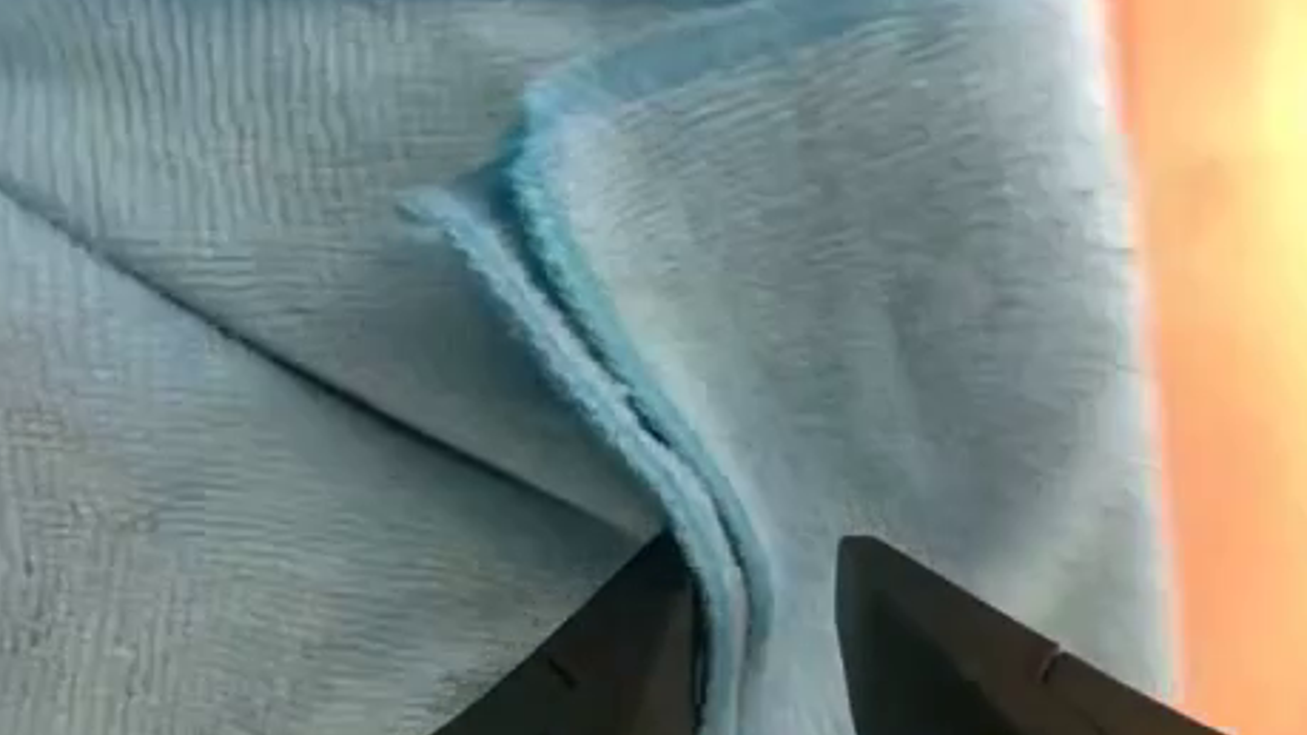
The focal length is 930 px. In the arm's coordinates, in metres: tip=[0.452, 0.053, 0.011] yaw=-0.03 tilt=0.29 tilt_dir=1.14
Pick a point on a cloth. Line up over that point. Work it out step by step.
Cloth: pixel (405, 246)
Going straight down, the gripper lands at: (765, 542)
Offset right in the picture ≈ -0.048 m
Offset up in the picture ≈ 0.041 m
Picture right, in the arm's axes = (cos(yaw), sin(yaw)) = (cos(-0.03), sin(-0.03)) = (1.000, -0.030)
Picture up, in the arm's axes = (-sin(yaw), cos(yaw)) = (0.030, 1.000)
Move = offset right × picture right + offset up × picture up = -0.048 × (1.000, -0.030) + 0.041 × (0.030, 1.000) = (-0.047, 0.042) m
Goal = tip + move = (0.452, 0.053) + (-0.047, 0.042) = (0.405, 0.095) m
Distance to move = √((-0.047)² + 0.042²) = 0.063 m
Lined up before moving (within 0.02 m)? 0.063 ≥ 0.02, so no
